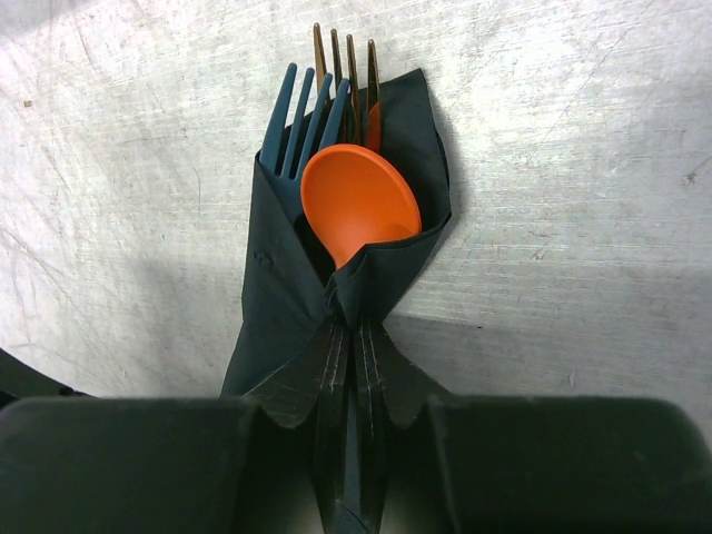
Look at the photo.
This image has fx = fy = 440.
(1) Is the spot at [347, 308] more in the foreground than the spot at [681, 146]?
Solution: no
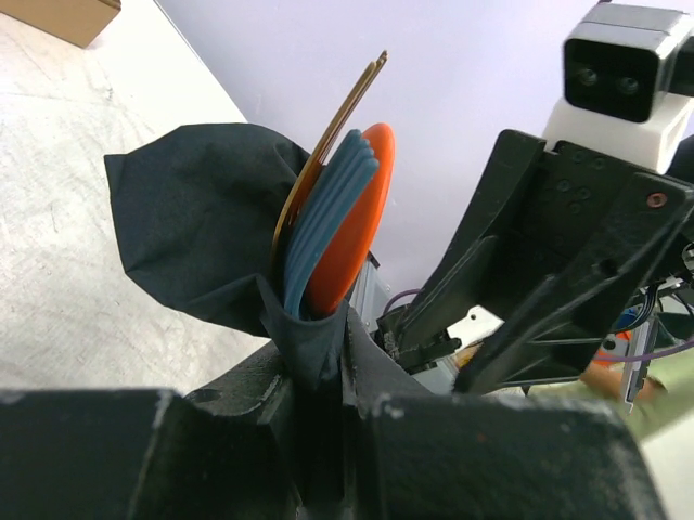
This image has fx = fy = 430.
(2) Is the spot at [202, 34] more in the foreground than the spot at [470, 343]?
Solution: no
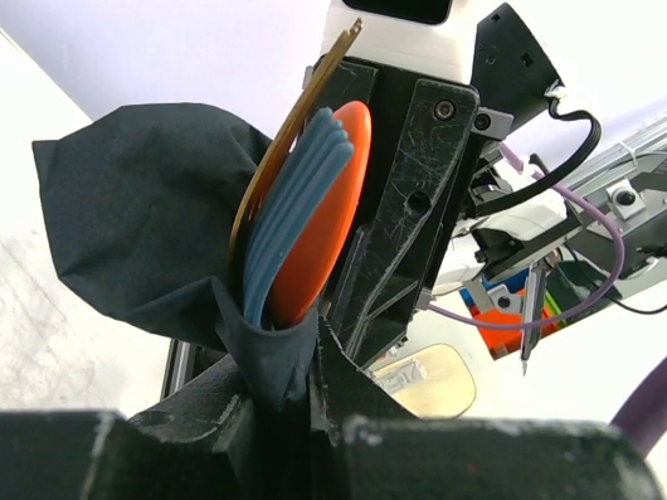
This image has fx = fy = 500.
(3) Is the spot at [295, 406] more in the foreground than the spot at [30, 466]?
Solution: no
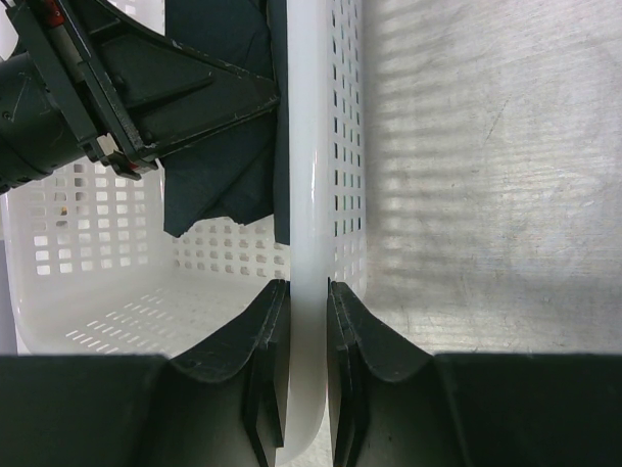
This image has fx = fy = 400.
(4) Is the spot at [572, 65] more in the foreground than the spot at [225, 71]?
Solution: yes
